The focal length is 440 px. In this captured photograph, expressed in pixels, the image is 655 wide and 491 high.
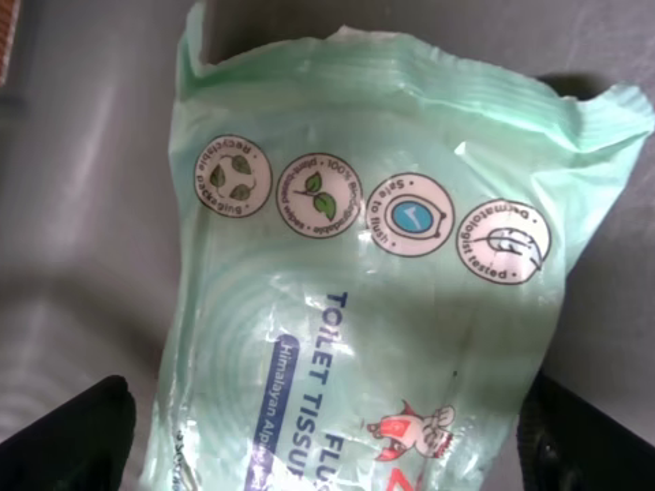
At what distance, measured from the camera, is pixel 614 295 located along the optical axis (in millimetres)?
87

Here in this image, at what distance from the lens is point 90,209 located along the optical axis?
0.109m

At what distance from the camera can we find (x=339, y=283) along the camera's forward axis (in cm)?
7.6

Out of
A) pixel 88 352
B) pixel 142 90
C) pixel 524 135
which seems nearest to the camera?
pixel 524 135

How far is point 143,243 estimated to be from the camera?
0.109 m

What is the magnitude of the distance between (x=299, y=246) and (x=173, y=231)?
43 mm

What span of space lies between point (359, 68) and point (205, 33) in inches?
1.55

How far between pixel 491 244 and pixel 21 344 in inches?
5.47

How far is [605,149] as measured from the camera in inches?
3.00

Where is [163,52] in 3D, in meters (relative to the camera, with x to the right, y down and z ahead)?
(-0.035, -0.041, 0.092)

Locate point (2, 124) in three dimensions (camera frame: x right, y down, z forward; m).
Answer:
(-0.068, -0.025, 0.089)

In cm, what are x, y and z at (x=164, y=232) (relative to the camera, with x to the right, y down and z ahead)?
(-4.0, -0.3, 10.6)

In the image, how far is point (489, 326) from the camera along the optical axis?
76mm

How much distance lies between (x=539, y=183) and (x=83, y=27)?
0.093 metres

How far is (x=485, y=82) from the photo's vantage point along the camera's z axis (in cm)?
7.3

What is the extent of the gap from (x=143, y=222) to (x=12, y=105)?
3.6 centimetres

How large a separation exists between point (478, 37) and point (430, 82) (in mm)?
17

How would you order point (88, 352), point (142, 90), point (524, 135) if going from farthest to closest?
point (88, 352) > point (142, 90) > point (524, 135)

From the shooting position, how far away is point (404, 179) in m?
0.074

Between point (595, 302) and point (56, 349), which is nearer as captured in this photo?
point (595, 302)

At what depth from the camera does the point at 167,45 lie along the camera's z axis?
0.300 feet

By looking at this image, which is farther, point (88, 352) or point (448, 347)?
point (88, 352)

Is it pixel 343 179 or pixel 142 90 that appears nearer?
pixel 343 179
